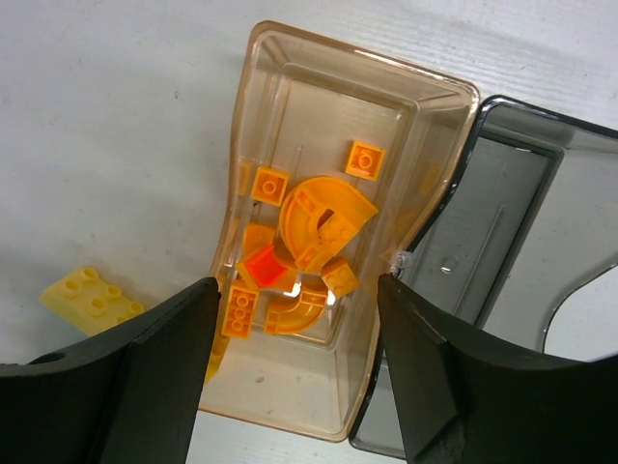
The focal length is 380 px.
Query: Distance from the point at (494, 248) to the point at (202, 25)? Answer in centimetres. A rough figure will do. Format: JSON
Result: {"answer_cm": 19}
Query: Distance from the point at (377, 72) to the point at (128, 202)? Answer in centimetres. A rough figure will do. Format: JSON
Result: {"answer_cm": 15}
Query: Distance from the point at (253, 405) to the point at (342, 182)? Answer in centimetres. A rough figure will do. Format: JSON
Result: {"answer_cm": 16}
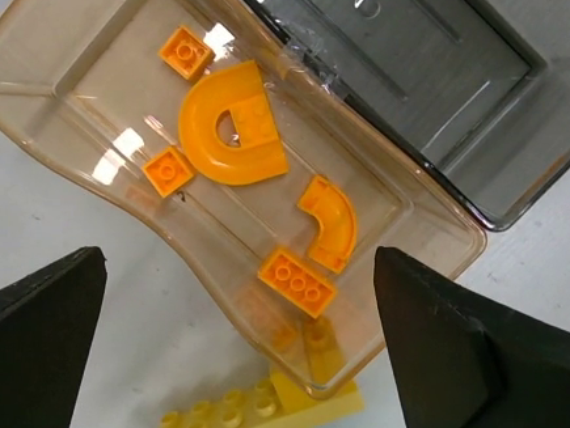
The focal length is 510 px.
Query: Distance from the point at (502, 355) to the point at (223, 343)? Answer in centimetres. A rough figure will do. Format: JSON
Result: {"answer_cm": 18}
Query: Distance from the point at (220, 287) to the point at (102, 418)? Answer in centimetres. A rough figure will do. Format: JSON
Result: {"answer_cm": 11}
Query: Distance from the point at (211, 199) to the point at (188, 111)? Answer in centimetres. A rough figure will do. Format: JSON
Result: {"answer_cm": 4}
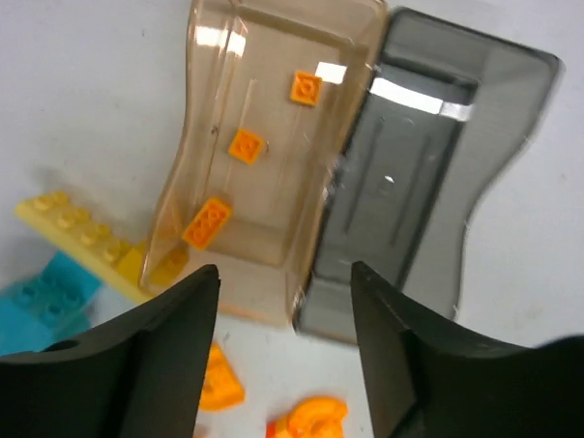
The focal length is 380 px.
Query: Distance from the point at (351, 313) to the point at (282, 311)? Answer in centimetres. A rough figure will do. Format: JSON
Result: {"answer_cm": 8}
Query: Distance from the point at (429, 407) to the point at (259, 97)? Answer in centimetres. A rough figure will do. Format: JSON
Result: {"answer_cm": 20}
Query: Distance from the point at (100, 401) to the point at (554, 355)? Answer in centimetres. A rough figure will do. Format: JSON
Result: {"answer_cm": 6}
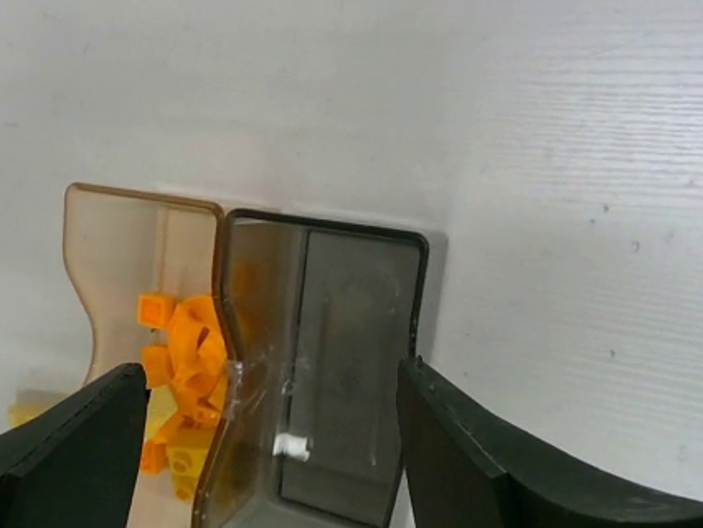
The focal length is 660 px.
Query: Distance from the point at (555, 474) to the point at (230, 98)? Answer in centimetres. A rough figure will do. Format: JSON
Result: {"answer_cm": 27}
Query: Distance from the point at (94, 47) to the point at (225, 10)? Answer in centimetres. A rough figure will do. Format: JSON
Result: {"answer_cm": 8}
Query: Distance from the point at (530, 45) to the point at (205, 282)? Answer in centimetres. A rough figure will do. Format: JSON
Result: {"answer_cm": 19}
